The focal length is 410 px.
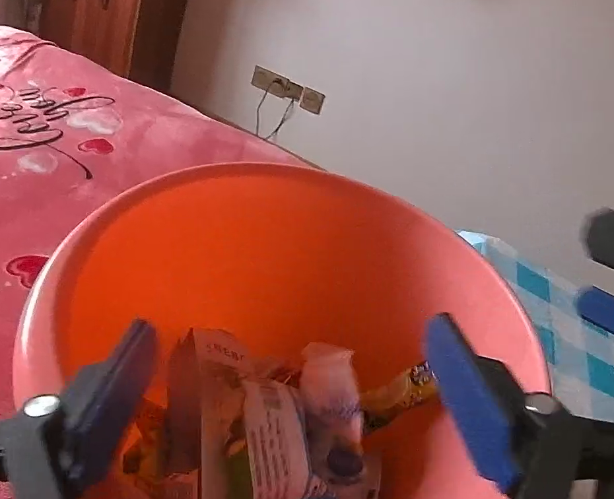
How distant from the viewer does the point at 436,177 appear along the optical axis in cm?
151.9

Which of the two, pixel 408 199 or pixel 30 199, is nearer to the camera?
pixel 30 199

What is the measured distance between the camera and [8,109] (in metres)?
0.585

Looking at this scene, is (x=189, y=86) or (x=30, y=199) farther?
(x=189, y=86)

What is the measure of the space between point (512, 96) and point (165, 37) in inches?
60.51

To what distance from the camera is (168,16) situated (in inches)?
61.93

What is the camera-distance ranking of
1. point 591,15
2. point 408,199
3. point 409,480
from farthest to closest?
point 408,199 → point 591,15 → point 409,480

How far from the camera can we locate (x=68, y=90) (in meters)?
0.708

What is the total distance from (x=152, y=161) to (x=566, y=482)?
0.648 metres

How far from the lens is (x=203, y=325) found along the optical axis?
26.0cm

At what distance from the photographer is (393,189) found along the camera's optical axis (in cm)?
162.2

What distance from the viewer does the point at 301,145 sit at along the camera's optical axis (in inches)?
67.72

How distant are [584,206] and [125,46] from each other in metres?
2.031

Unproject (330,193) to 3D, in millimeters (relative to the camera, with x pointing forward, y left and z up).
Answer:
(245, -14, 34)

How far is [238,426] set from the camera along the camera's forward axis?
20.1cm

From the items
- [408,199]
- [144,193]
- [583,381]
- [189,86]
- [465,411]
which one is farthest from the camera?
[189,86]

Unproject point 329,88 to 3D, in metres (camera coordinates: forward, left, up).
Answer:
(1.537, -0.095, 0.645)

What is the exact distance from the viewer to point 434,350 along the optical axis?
4.38 inches

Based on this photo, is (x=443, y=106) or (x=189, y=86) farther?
(x=189, y=86)

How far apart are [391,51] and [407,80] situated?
12.5 cm

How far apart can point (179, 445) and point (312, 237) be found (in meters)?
0.148

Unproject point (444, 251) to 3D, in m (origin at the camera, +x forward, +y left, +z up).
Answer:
(0.227, -0.080, -0.002)

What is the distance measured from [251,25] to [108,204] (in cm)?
167.4
